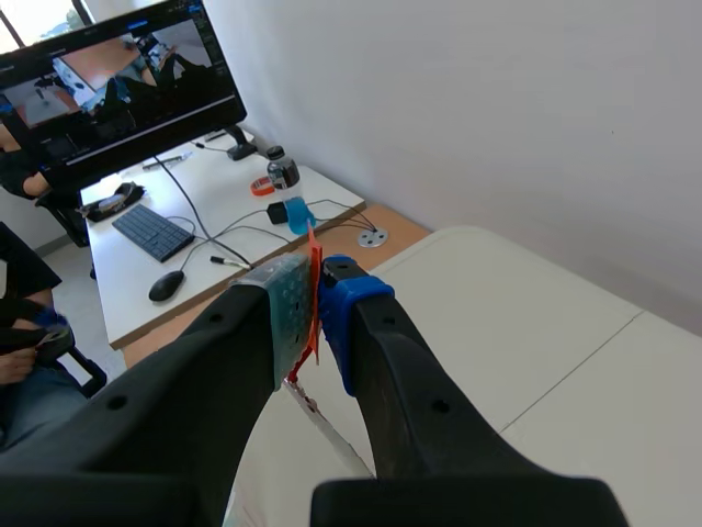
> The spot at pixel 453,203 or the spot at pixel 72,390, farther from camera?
the spot at pixel 72,390
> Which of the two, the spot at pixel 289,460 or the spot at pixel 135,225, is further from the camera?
the spot at pixel 135,225
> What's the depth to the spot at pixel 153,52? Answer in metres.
roughly 1.175 m
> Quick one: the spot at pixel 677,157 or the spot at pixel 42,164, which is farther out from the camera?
the spot at pixel 42,164
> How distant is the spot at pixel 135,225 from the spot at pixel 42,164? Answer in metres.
roughly 0.285 m
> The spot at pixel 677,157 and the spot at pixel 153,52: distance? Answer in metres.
roughly 1.250 m
